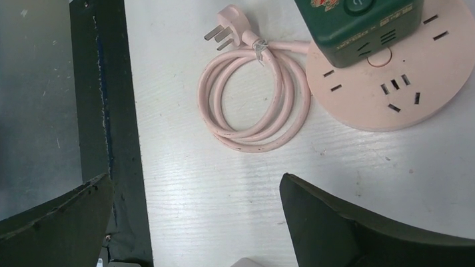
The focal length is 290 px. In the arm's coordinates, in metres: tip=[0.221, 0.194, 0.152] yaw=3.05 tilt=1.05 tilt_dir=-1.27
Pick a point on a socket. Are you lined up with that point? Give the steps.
Socket: at (382, 94)
Where the gripper would land if lowered vertically: (282, 171)
Gap right in the picture: about 0.080 m
Gap up in the picture: about 0.056 m
Picture right, in the arm's axes = (cos(yaw), sin(yaw)) = (cos(3.05), sin(3.05)) = (-0.996, 0.091)
Picture up, in the arm's axes = (-sin(yaw), cos(yaw)) = (-0.091, -0.996)
Move = gap right * picture right + gap up * picture up = 0.080 * (-0.996, 0.091) + 0.056 * (-0.091, -0.996) = (-0.085, -0.048) m
New position = tip + move = (0.221, 0.194) + (-0.085, -0.048) = (0.136, 0.146) m
Distance to move = sqrt((-0.085)^2 + (-0.048)^2) = 0.098 m
Lined up (within 0.02 m)? 0.098 >= 0.02, so no
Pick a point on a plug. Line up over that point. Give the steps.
Plug: at (233, 26)
Where the gripper would land if lowered vertically: (282, 171)
Gap right in the picture: about -0.032 m
Gap up in the picture: about 0.132 m
Picture right, in the arm's axes = (cos(yaw), sin(yaw)) = (cos(3.05), sin(3.05)) = (-0.996, 0.091)
Picture up, in the arm's axes = (-sin(yaw), cos(yaw)) = (-0.091, -0.996)
Move = gap right * picture right + gap up * picture up = -0.032 * (-0.996, 0.091) + 0.132 * (-0.091, -0.996) = (0.020, -0.134) m
New position = tip + move = (0.221, 0.194) + (0.020, -0.134) = (0.241, 0.060) m
Distance to move = sqrt(0.020^2 + (-0.134)^2) = 0.135 m
Lined up to begin with (within 0.02 m)? 0.135 >= 0.02, so no
